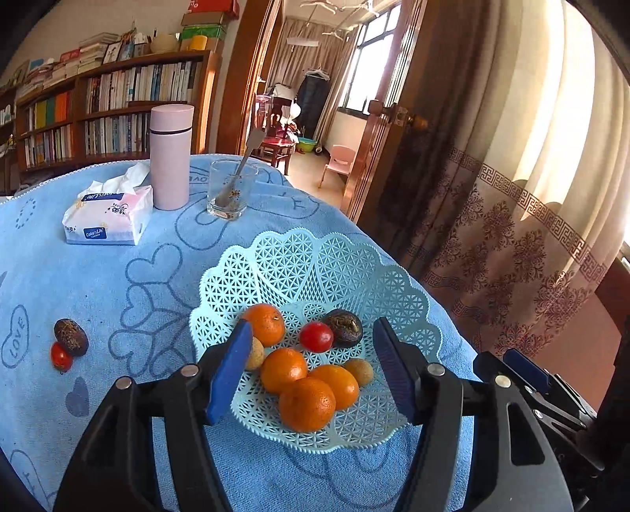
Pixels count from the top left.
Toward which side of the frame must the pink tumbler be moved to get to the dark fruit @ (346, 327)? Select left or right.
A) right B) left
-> A) right
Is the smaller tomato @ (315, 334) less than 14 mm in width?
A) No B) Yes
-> A) No
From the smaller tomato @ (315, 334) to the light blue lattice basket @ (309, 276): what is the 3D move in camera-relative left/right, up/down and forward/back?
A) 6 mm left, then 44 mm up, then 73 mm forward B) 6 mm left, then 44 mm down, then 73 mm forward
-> A) 6 mm left, then 44 mm up, then 73 mm forward
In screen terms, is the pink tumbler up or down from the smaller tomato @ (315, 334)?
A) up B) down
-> A) up
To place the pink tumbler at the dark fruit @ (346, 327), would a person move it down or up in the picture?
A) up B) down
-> B) down
